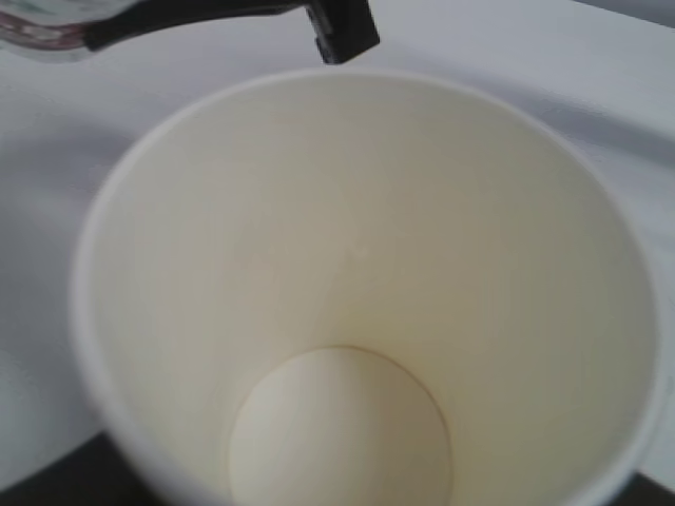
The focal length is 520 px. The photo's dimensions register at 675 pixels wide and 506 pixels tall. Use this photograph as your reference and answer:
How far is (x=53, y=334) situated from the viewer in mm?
219

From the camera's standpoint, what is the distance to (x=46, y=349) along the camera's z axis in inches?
8.44

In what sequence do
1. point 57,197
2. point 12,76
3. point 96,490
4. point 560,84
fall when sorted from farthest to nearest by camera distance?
1. point 560,84
2. point 12,76
3. point 57,197
4. point 96,490

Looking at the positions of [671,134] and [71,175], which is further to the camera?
[671,134]

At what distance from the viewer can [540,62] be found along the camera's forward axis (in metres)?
0.469

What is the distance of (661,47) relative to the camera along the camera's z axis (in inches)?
20.59

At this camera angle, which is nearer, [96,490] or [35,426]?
[96,490]

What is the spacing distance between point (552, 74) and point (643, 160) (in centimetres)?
12.8

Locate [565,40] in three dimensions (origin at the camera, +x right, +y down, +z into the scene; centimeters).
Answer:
(22.3, -19.1, 51.1)

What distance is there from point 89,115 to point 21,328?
0.556 ft

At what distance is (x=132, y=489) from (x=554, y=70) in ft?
1.590

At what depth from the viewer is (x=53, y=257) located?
0.250 metres

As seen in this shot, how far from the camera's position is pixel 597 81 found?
452 mm

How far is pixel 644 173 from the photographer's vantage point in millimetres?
355

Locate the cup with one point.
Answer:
(359, 264)

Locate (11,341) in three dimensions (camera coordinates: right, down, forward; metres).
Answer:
(-0.134, 0.043, 0.215)

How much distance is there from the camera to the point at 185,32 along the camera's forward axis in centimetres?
44.2

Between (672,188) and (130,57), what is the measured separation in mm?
397
